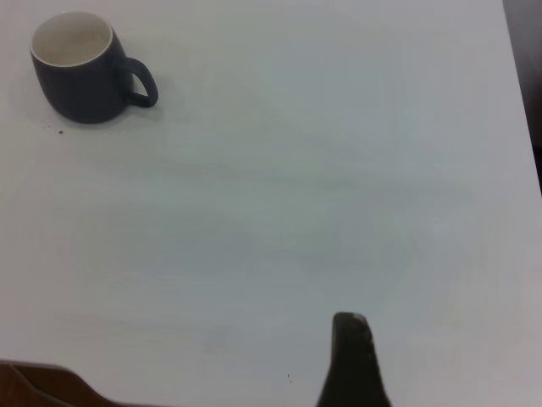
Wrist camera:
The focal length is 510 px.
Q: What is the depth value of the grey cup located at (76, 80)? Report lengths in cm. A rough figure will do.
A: Its depth is about 51 cm.
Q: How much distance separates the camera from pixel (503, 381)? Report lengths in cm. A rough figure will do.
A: Approximately 45 cm.
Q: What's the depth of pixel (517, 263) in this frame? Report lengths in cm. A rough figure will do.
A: 51 cm, roughly.
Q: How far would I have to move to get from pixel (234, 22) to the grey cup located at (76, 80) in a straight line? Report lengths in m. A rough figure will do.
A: Roughly 0.23 m.
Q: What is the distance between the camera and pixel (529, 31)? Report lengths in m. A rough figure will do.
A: It's 0.87 m away.
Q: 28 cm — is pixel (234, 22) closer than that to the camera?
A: No.
